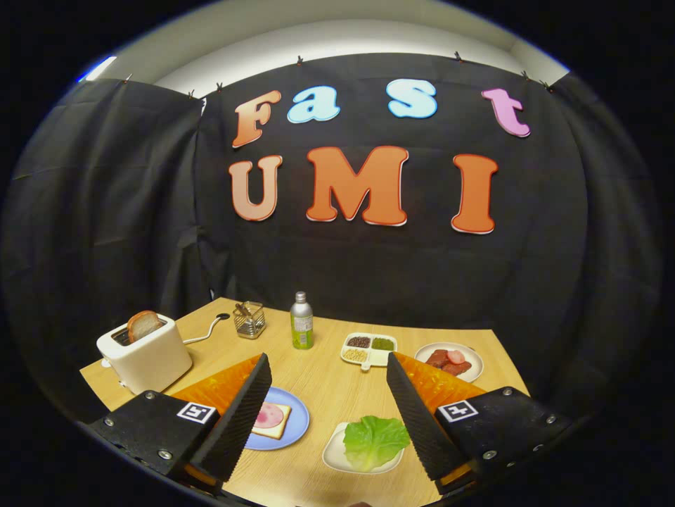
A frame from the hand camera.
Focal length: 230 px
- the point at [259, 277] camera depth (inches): 40.0
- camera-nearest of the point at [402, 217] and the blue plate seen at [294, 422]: blue plate seen at [294, 422]
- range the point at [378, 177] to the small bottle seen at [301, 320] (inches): 22.5
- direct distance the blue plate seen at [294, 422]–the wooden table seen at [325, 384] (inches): 6.0
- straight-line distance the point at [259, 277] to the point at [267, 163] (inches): 23.0
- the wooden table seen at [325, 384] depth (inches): 17.9
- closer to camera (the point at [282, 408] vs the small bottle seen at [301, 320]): point at [282, 408]
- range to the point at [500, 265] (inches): 25.6
